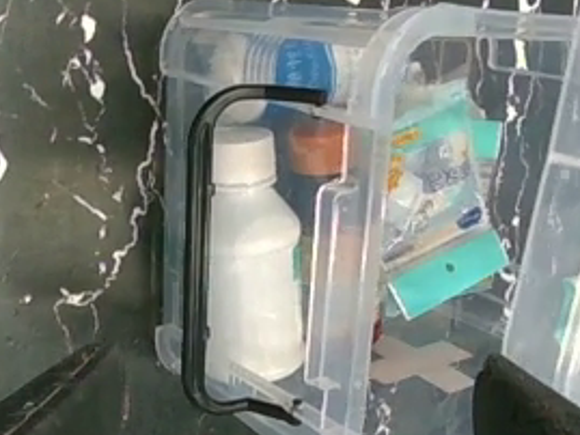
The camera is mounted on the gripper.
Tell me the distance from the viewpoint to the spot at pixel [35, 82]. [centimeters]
It's 30 centimeters away.
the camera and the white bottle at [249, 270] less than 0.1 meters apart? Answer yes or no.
No.
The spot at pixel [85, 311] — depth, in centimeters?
33 centimeters.
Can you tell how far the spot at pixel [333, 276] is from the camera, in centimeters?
Roughly 25 centimeters from the viewpoint.
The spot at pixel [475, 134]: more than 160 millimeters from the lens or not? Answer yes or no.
Yes.
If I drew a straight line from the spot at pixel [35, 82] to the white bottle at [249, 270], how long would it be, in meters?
It comes to 0.10 meters.
